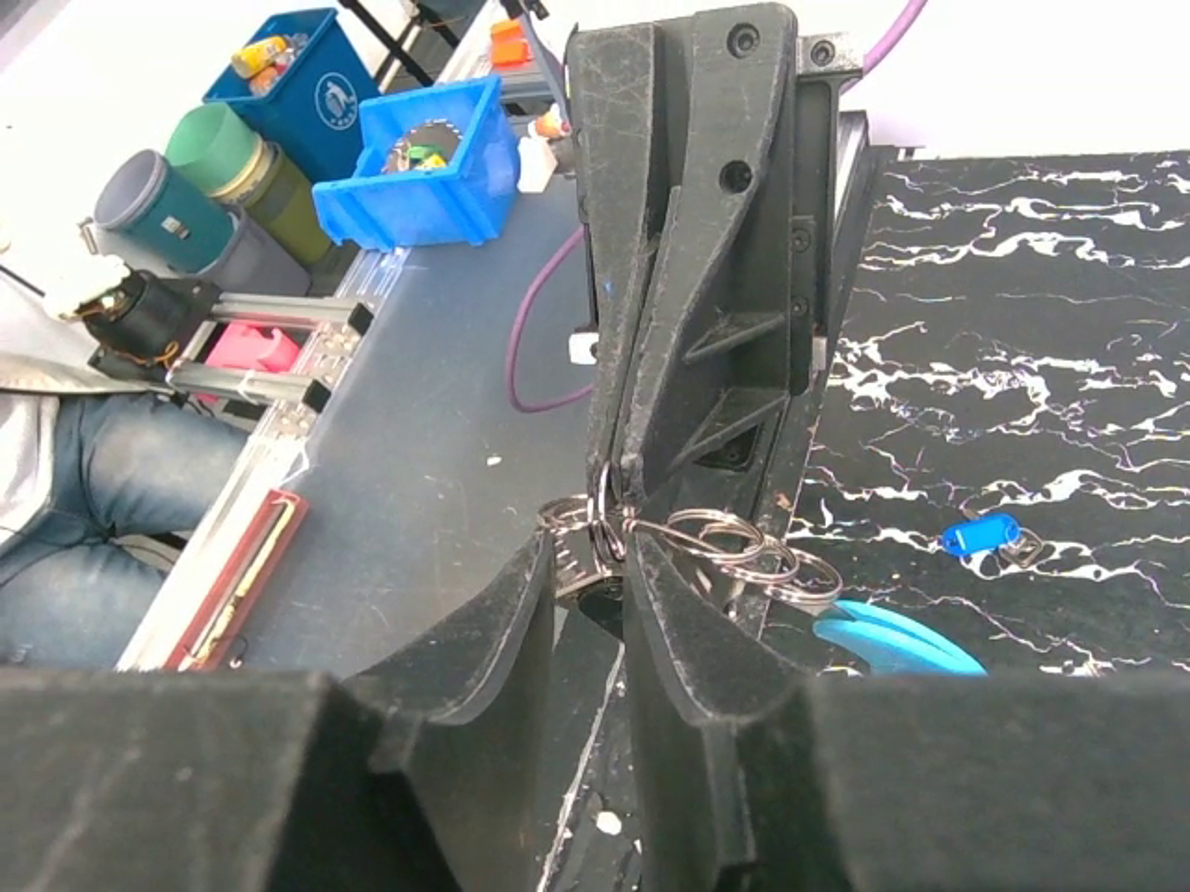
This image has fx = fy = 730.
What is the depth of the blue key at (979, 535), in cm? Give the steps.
Actual span ≈ 5.0 cm
Edge pixels: (942, 546), (1017, 525)
Span in the image = √((1017 - 942)² + (546 - 525)²) = 78 px
Depth = focal length × actual span / span in the image = 730 × 5.0 / 78 = 46.8 cm
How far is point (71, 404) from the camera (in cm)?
93.4
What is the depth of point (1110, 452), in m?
0.496
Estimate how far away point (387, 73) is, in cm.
239.9
